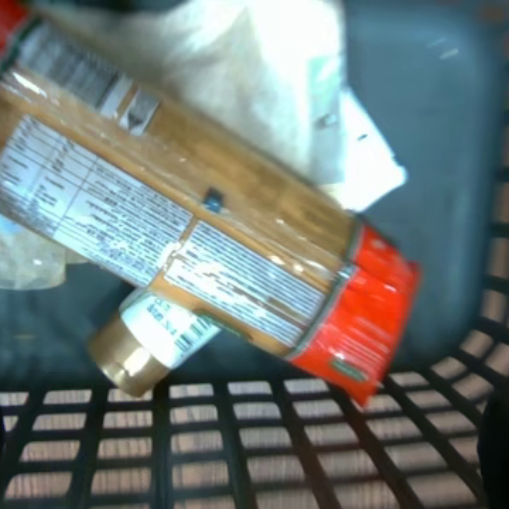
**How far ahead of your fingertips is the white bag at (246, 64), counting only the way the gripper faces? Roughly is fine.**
approx. 0.19 metres

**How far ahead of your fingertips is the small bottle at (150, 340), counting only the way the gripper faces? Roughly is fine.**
approx. 0.12 metres

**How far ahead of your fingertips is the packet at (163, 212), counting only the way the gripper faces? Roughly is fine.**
approx. 0.11 metres

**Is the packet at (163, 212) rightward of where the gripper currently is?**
nope

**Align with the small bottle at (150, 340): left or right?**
left

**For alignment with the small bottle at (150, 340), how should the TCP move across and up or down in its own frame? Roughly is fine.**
left by 0.04 metres; down by 0.07 metres

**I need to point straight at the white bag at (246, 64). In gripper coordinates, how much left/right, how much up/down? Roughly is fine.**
right by 0.01 metres; up by 0.06 metres

